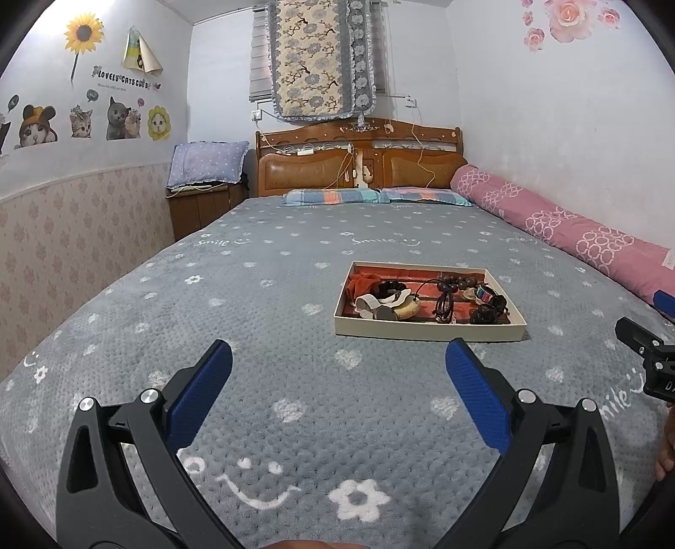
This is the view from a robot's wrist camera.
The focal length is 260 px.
<question>Assess if pixel (125,353) is at a larger distance from the camera than pixel (455,112).</question>
<answer>No.</answer>
<question>Work out how far pixel (292,175) is from the camera's viewpoint.</question>
<answer>Pixel (292,175) is at a depth of 1.947 m.</answer>
<question>Please tell me whether pixel (223,424) or pixel (400,275) is farther from the camera.</question>
<answer>Given pixel (223,424) and pixel (400,275), the farther one from the lens is pixel (400,275).</answer>
<question>Let me know the depth of pixel (452,68).</question>
<answer>From the viewpoint of this photo, pixel (452,68) is 1.684 m away.</answer>
<question>Give me the range from the camera to pixel (415,334).</question>
<answer>Pixel (415,334) lies at roughly 0.381 m from the camera.</answer>
<question>how far is pixel (452,68) from pixel (292,175) in real life</question>
<answer>The straight-line distance between pixel (292,175) and pixel (452,68) is 1.816 m.</answer>
